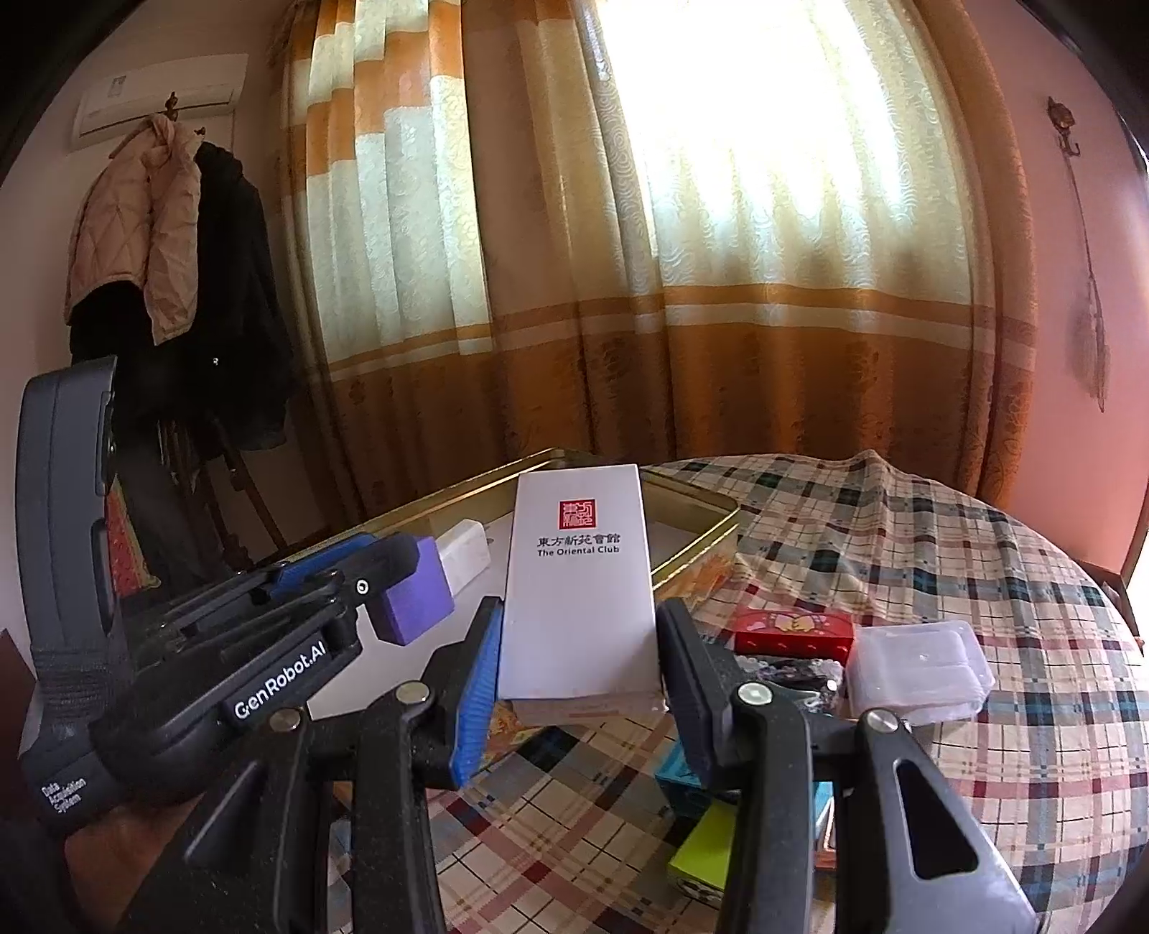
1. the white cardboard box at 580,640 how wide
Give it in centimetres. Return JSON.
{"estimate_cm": 3.8}
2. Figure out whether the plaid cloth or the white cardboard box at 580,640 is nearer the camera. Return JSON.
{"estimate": "white cardboard box"}
